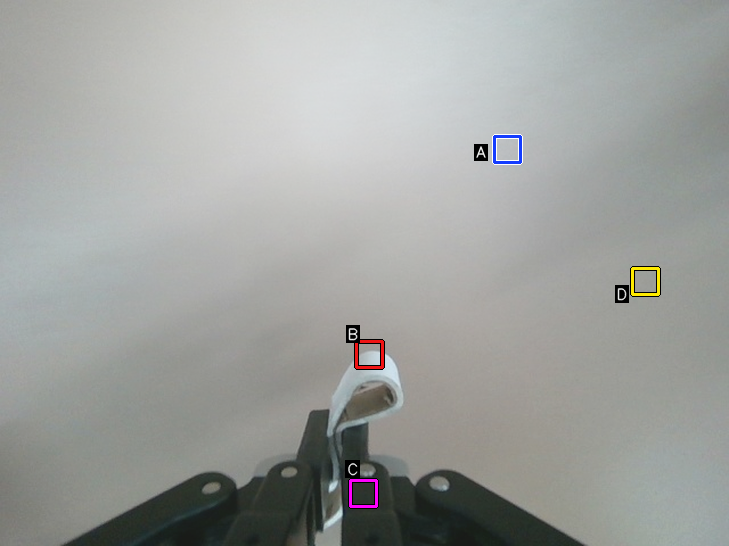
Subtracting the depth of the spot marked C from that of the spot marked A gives 16.9 centimetres.
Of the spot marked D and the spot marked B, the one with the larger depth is the spot marked D.
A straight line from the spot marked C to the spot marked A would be 23.1 centimetres long.
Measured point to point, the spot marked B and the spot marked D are 24.2 centimetres apart.
